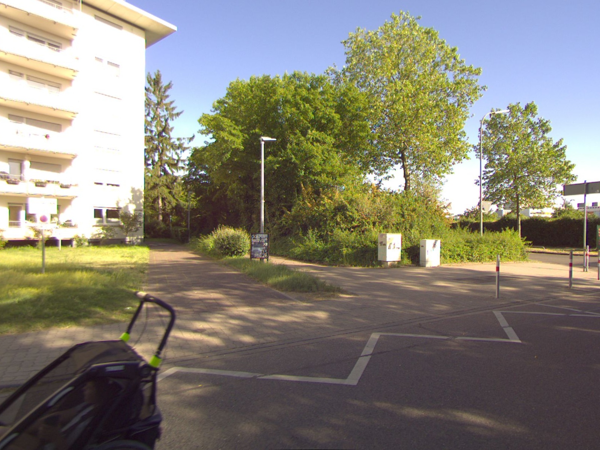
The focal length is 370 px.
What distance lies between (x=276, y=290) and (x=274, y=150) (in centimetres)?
1501

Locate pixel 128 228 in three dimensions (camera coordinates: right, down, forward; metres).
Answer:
(-12.71, 0.30, 28.14)

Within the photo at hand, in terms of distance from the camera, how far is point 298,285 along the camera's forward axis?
8980 mm

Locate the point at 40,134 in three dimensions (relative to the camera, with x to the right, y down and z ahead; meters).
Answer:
(-16.78, -5.61, 24.82)

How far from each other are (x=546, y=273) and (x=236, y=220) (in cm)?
2993

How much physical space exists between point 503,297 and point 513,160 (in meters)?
23.8

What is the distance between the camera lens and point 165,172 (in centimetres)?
4716

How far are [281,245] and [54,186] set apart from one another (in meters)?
15.9

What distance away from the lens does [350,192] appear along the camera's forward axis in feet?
60.8

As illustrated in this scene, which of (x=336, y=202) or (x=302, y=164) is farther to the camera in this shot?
(x=302, y=164)

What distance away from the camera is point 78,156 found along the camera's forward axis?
90.8 feet

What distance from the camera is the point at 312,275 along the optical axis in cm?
960

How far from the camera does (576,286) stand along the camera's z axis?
9211mm

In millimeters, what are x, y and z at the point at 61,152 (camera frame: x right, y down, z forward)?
(-15852, -4668, 25470)

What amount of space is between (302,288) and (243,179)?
912 inches

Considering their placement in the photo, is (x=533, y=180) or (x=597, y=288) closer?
(x=597, y=288)

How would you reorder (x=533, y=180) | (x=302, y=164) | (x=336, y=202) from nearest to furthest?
(x=336, y=202), (x=302, y=164), (x=533, y=180)

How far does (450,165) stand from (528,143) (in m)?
7.80

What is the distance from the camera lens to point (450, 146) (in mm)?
24071

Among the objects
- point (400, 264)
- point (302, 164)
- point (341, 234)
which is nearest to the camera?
point (400, 264)

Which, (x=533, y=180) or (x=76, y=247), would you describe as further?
(x=533, y=180)

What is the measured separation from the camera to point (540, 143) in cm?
2883

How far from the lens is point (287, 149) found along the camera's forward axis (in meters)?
18.5
